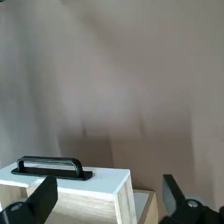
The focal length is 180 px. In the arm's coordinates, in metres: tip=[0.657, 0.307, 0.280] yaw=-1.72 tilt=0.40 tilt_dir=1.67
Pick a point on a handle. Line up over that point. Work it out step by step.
Handle: at (51, 167)
Going straight down, the gripper lands at: (164, 112)
Gap right in the picture ≈ -0.205 m
Gap up in the picture ≈ -0.104 m
Picture right, in the arm's axes = (cos(yaw), sin(yaw)) = (cos(-1.72), sin(-1.72)) = (-0.149, -0.989)
Picture up, in the arm's axes = (-sin(yaw), cos(yaw)) = (0.989, -0.149)
Move = gap right · picture right + gap up · picture up = -0.205 · (-0.149, -0.989) + (-0.104) · (0.989, -0.149) = (-0.072, 0.218) m
Target = tip + move = (0.657, 0.307) + (-0.072, 0.218) = (0.585, 0.525) m
Distance to move = √((-0.072)² + 0.218²) = 0.230 m
Lined up before the move (within 0.02 m)? 0.230 ≥ 0.02, so no
